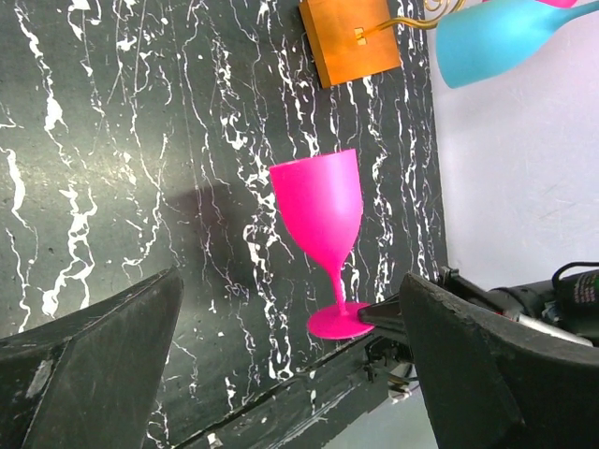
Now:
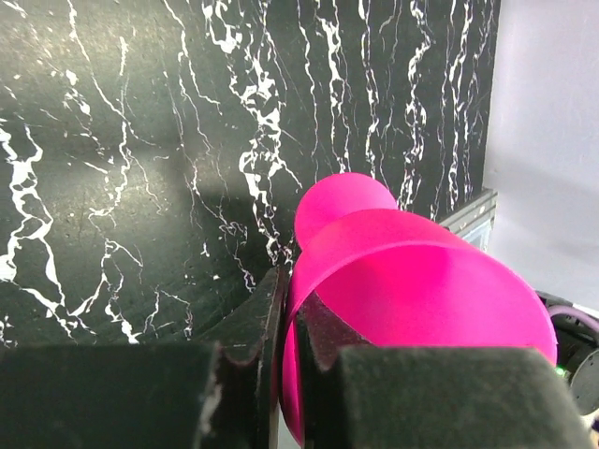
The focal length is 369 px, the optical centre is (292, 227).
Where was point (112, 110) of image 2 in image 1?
[151, 183]
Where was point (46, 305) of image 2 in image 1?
hidden
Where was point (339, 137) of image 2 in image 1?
hidden
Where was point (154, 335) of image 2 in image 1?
[162, 387]
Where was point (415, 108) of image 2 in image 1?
[381, 201]
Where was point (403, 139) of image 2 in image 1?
[375, 226]
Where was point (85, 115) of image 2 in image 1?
[132, 184]
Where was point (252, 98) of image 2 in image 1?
[254, 183]
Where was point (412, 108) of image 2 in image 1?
[379, 201]
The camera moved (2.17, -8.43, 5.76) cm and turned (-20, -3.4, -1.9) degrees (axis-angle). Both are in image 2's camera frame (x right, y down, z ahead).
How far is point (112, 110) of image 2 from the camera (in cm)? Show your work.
Same point in image 1: (151, 183)
Lens distortion: small
Without the rotation = (151, 183) rotated by (20, 3.4, 1.9) degrees = (165, 38)
Disparity in y = 38 - 110 = -72 px
Pixels from centre = 38 - 227 = -189 px
Depth = (focal length · move down - pixels from centre · move ahead) / disparity = (369 · (-8.43) - (-189) · 5.76) / (-72) = (-3110.67 - (-1088.64)) / (-72) = -2022.03 / (-72) = 28.1 cm
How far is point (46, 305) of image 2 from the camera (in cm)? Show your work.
Same point in image 1: hidden, so can't triangulate
Depth ≈ 28.9 cm
